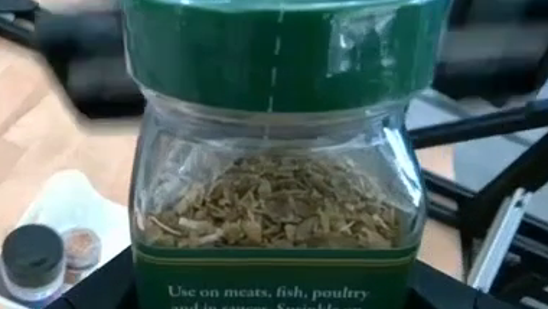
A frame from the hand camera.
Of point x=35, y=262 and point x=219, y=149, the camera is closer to point x=219, y=149.
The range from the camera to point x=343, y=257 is 65 mm.
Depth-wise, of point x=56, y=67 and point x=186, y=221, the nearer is point x=186, y=221.
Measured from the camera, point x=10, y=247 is 316 mm away.
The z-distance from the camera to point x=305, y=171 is 62 mm.
